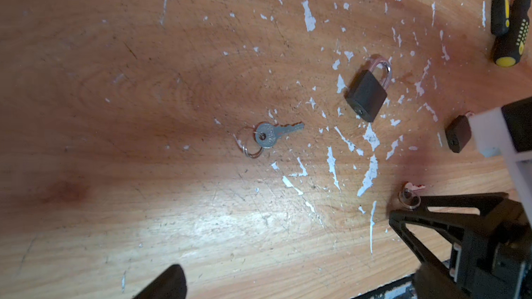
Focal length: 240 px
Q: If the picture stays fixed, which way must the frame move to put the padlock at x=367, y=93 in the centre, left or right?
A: right
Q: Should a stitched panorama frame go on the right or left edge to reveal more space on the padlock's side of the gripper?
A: right
